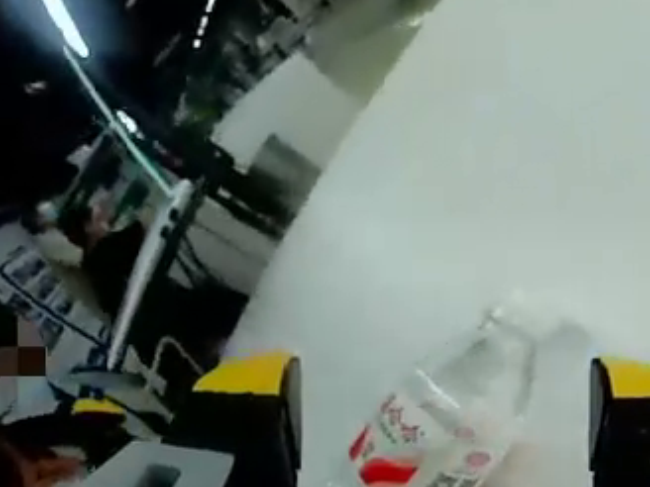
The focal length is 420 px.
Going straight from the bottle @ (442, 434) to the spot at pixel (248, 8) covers 528.8 centimetres.
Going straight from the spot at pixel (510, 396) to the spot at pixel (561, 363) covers 4.5 centimetres.
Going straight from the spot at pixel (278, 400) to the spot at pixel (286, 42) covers 522.8 centimetres.
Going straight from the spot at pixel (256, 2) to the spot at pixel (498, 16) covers 494.3 centimetres.
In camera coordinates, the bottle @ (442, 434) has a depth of 15.0 centimetres.
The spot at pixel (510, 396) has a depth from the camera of 14.5 centimetres.
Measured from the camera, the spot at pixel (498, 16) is 40.0 centimetres away.
